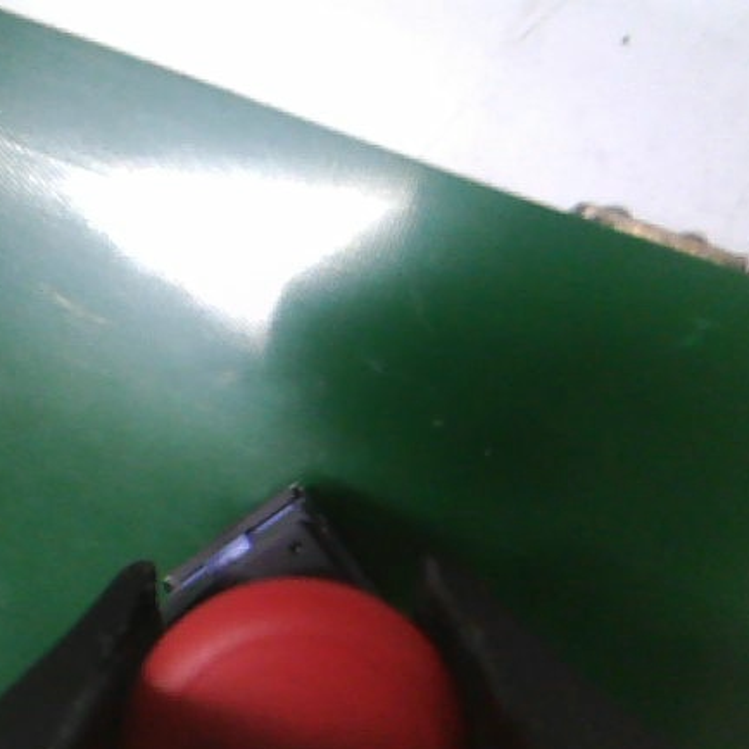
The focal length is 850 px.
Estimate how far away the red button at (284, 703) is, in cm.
8.8
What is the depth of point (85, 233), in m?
0.171
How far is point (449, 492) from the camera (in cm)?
16.9
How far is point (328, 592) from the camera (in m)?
0.093
